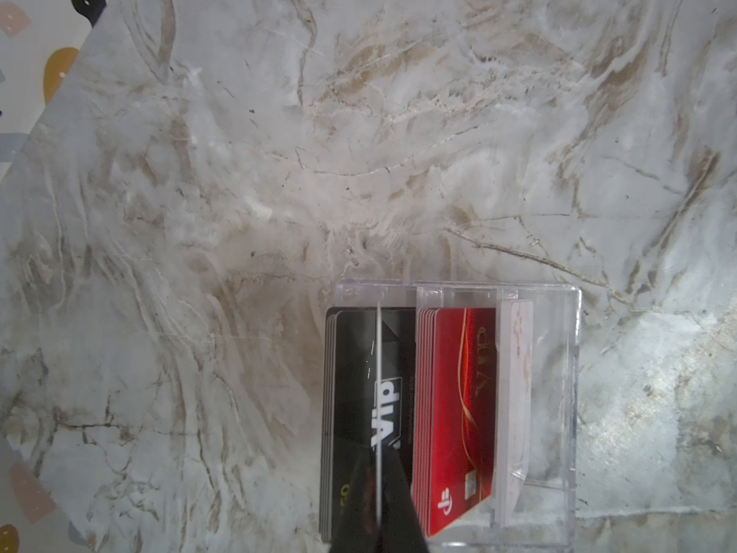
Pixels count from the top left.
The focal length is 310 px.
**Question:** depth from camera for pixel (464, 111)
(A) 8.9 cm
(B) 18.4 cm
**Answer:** (B) 18.4 cm

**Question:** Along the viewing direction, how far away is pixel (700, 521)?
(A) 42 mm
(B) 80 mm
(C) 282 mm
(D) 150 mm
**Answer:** (D) 150 mm

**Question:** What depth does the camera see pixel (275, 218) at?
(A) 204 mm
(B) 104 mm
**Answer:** (A) 204 mm

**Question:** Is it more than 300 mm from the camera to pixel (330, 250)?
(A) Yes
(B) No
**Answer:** (B) No

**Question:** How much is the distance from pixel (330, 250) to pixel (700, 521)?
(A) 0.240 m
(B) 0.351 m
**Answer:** (A) 0.240 m

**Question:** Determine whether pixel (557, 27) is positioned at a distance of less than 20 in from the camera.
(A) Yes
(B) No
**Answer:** (A) Yes

